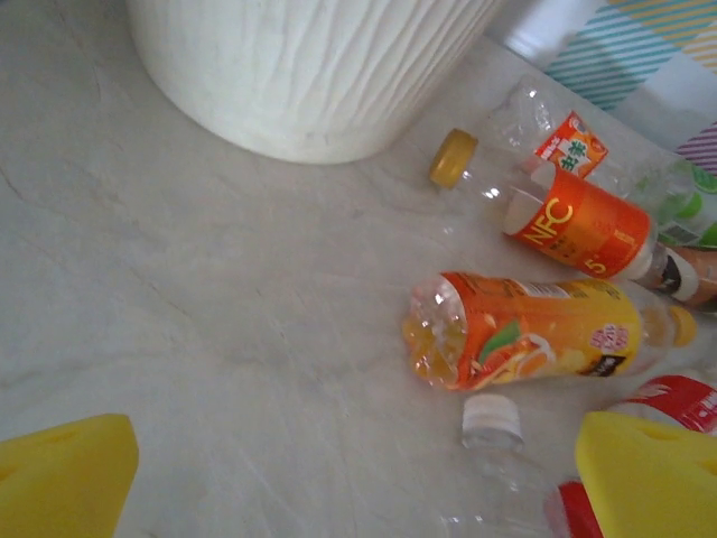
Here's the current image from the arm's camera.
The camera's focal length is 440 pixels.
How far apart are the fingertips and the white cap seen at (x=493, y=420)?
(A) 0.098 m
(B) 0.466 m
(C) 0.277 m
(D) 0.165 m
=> (D) 0.165 m
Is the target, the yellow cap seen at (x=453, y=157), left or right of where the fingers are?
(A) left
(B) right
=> (B) right
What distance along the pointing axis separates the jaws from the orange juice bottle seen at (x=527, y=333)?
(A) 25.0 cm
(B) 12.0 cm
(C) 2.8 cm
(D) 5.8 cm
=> (B) 12.0 cm
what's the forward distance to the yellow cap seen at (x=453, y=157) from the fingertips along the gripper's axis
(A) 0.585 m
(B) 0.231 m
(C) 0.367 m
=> (B) 0.231 m
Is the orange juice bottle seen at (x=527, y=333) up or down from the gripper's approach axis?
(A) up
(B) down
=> (B) down
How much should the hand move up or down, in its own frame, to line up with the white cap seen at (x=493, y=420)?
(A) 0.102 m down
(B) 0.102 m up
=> (A) 0.102 m down
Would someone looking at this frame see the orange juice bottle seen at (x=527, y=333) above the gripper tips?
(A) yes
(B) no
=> (A) yes
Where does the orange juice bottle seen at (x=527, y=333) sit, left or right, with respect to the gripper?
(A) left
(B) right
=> (B) right
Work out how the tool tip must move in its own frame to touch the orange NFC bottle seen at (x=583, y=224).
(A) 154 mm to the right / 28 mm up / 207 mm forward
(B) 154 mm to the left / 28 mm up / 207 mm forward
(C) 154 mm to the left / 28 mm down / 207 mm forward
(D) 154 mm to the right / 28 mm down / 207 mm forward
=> (D) 154 mm to the right / 28 mm down / 207 mm forward
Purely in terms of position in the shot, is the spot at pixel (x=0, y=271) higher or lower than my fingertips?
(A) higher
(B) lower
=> (A) higher
